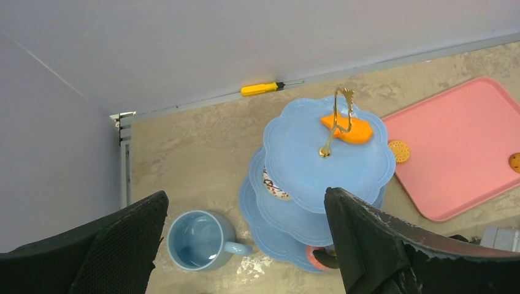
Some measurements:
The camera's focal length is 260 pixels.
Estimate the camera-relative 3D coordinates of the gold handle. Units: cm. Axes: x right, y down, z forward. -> (7.3, -0.1, 31.9)
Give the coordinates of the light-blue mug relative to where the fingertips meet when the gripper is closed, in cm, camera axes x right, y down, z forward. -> (-10.5, 14.7, 32.4)
